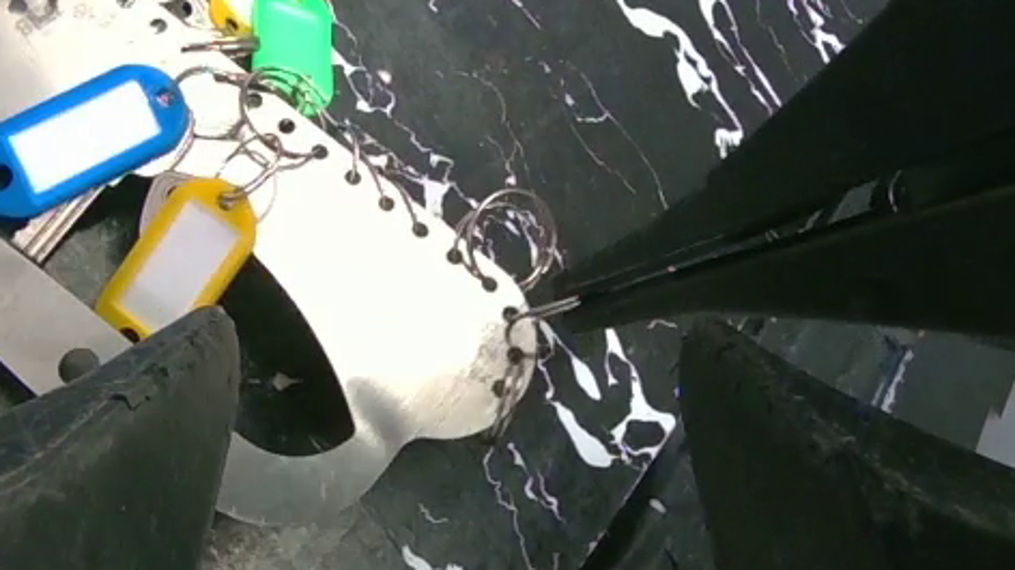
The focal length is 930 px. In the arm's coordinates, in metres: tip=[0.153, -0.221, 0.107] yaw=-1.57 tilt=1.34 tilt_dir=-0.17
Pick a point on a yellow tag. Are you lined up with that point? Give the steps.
Yellow tag: at (173, 278)
Spot straight below the gripper: (230, 418)
Gap right in the picture: about -0.025 m
Gap up in the picture: about 0.023 m
Picture right, in the arm's axes = (cos(yaw), sin(yaw)) = (cos(-1.57), sin(-1.57)) = (0.001, -1.000)
Picture up, in the arm's axes = (-sin(yaw), cos(yaw)) = (1.000, 0.001)
Move = gap right * picture right + gap up * picture up = -0.025 * (0.001, -1.000) + 0.023 * (1.000, 0.001) = (0.023, 0.025) m
Goal = tip + move = (0.153, -0.221) + (0.023, 0.025) = (0.176, -0.196) m
Distance to move = sqrt(0.023^2 + 0.025^2) = 0.034 m
Lined up (within 0.02 m)? 0.034 >= 0.02, so no
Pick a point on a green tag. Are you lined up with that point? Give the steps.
Green tag: at (293, 16)
Spot straight below the gripper: (230, 418)
Gap right in the picture: about -0.001 m
Gap up in the picture: about 0.104 m
Picture right, in the arm's axes = (cos(yaw), sin(yaw)) = (cos(-1.57), sin(-1.57)) = (0.001, -1.000)
Picture up, in the arm's axes = (-sin(yaw), cos(yaw)) = (1.000, 0.001)
Move = gap right * picture right + gap up * picture up = -0.001 * (0.001, -1.000) + 0.104 * (1.000, 0.001) = (0.104, 0.001) m
Goal = tip + move = (0.153, -0.221) + (0.104, 0.001) = (0.257, -0.220) m
Distance to move = sqrt(0.104^2 + 0.001^2) = 0.104 m
Lined up (within 0.02 m)? 0.104 >= 0.02, so no
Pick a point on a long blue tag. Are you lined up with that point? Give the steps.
Long blue tag: at (108, 123)
Spot straight below the gripper: (230, 418)
Gap right in the picture: about -0.043 m
Gap up in the picture: about 0.055 m
Picture right, in the arm's axes = (cos(yaw), sin(yaw)) = (cos(-1.57), sin(-1.57)) = (0.001, -1.000)
Picture up, in the arm's axes = (-sin(yaw), cos(yaw)) = (1.000, 0.001)
Move = gap right * picture right + gap up * picture up = -0.043 * (0.001, -1.000) + 0.055 * (1.000, 0.001) = (0.055, 0.043) m
Goal = tip + move = (0.153, -0.221) + (0.055, 0.043) = (0.208, -0.178) m
Distance to move = sqrt(0.055^2 + 0.043^2) = 0.070 m
Lined up (within 0.02 m)? 0.070 >= 0.02, so no
